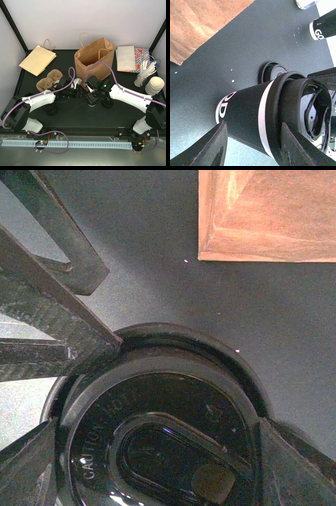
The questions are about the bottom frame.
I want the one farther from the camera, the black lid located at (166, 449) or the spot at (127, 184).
spot at (127, 184)
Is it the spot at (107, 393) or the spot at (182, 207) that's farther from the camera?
spot at (182, 207)
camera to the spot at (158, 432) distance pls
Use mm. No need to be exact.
89
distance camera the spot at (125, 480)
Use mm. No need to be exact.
88
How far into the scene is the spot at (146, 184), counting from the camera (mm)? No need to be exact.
199
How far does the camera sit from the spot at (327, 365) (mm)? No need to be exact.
214
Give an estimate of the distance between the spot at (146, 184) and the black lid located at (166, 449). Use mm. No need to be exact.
185
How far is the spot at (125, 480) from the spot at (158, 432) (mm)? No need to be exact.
19
